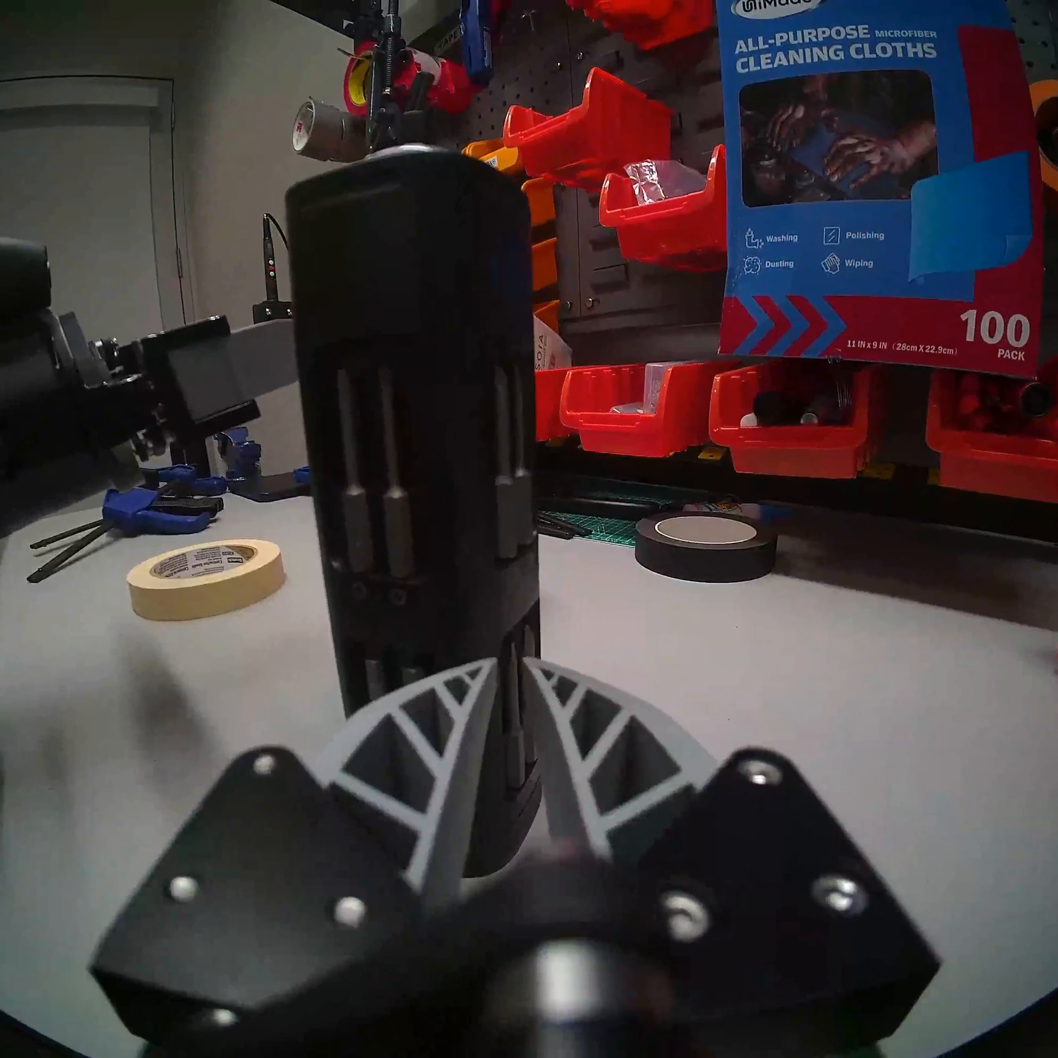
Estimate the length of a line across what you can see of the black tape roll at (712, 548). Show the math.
Physical size ≈ 10.5 cm
Edges: (635, 545), (776, 550)
Size in the image = √((776 - 635)² + (550 - 545)²) = 141 px
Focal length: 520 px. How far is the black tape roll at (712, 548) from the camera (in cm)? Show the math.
Depth = focal length × physical size / size in the image = 520 × 10.5 / 141 = 38.7 cm
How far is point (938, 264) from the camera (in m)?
0.231
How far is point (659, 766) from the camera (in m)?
0.084
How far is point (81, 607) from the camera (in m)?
0.366
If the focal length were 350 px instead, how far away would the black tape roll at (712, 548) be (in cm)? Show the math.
Depth = focal length × physical size / size in the image = 350 × 10.5 / 141 = 26.1 cm
